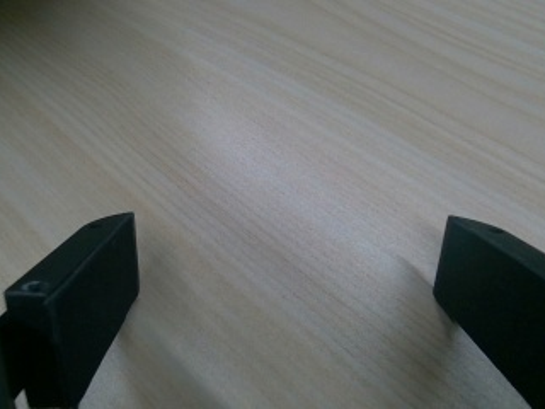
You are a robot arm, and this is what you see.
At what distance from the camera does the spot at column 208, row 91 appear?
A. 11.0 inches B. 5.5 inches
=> B
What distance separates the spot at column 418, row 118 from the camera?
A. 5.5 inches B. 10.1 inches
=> A
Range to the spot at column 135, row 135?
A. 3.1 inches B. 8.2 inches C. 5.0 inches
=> C
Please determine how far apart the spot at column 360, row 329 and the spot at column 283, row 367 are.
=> 0.9 inches.
